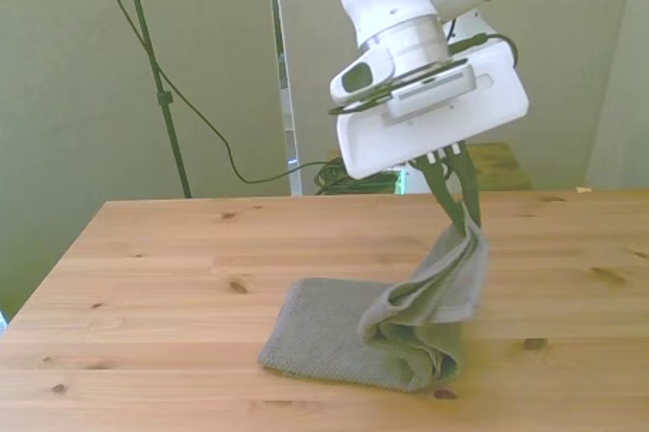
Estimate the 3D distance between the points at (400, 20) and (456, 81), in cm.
8.3
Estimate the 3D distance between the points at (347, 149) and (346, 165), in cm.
1.6
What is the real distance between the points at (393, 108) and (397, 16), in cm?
8.8
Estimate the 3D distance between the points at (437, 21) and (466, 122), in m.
0.103
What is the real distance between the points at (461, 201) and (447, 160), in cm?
4.5
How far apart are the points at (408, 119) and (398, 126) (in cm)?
1.2
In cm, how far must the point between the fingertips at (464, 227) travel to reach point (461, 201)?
3.0
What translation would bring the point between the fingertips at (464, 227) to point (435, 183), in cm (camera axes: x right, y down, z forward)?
-3.3, -4.6, -1.6
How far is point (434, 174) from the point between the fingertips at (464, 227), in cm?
6.6
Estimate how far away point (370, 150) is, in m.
0.576
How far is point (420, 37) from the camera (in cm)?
54.0
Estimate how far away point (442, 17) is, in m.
0.620
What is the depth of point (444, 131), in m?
0.573
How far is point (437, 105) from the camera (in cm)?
57.0
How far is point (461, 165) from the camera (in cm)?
58.4
